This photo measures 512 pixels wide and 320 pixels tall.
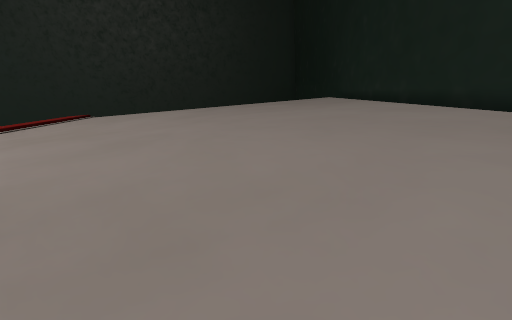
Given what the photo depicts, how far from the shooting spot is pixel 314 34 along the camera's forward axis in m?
1.184

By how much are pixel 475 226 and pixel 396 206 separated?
1.02 inches

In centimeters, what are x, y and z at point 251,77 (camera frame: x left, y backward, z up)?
(3.5, -171.0, 63.6)

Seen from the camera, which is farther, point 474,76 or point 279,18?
point 279,18

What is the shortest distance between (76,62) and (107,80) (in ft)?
0.765

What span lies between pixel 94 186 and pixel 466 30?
0.585 metres

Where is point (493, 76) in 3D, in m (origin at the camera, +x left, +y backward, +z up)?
(-0.375, -0.350, 0.132)

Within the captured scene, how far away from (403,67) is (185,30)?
1535 mm

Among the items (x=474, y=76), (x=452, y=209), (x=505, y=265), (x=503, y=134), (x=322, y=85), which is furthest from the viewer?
(x=322, y=85)

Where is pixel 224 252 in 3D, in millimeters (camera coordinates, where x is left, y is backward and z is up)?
(12, -81, -34)

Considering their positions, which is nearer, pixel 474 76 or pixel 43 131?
pixel 474 76

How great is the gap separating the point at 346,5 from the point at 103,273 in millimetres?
1018

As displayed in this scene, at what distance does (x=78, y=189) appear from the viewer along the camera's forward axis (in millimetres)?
153

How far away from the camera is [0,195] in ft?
0.506

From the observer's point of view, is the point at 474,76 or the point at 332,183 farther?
the point at 474,76

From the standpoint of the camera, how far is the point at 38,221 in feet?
0.375

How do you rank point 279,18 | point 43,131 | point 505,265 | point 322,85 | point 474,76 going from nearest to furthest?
point 505,265
point 474,76
point 43,131
point 322,85
point 279,18

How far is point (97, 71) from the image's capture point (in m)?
1.651

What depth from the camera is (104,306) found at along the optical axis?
0.209 feet

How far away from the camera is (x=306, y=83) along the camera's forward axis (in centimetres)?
142.5

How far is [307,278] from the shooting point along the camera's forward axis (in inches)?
2.64

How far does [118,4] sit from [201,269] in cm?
205.6

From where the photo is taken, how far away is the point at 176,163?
19.3cm
